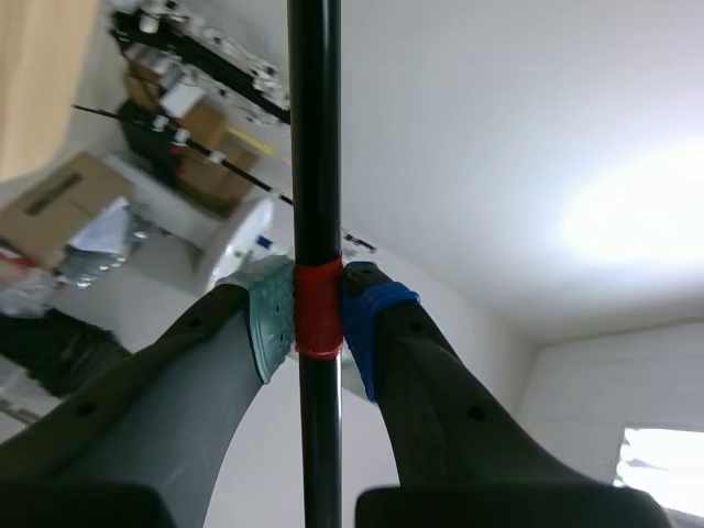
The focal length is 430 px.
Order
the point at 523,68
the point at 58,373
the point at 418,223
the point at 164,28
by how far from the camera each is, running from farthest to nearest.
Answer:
the point at 418,223 → the point at 58,373 → the point at 164,28 → the point at 523,68

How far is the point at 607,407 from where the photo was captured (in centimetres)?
200.2

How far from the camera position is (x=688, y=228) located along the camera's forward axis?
4.829 ft

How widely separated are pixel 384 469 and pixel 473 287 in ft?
3.740

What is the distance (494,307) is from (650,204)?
1.271 meters

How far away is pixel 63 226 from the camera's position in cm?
168.2

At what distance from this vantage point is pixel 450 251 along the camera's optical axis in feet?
7.619

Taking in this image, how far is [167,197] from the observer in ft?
6.917

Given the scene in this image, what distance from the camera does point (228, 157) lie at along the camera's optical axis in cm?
229.2

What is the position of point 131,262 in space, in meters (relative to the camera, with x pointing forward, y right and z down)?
(2.254, -1.198, 0.004)

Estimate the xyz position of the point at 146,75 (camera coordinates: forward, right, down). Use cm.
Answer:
(181.6, -90.4, -79.5)

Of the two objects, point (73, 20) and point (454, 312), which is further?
point (454, 312)

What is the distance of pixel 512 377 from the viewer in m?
2.703

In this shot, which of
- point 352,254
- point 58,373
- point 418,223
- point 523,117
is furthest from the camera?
point 352,254

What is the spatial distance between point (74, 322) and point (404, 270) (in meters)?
1.742

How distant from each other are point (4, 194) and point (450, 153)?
1757mm

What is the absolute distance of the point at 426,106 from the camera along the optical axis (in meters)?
1.567

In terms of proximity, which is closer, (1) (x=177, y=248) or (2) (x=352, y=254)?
(1) (x=177, y=248)

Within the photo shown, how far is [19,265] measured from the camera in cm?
158.1

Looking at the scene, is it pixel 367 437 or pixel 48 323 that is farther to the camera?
pixel 367 437

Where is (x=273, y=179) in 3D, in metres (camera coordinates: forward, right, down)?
(2.381, -0.472, -0.452)

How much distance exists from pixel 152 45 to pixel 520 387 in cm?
266.6

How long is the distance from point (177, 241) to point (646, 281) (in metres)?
2.269
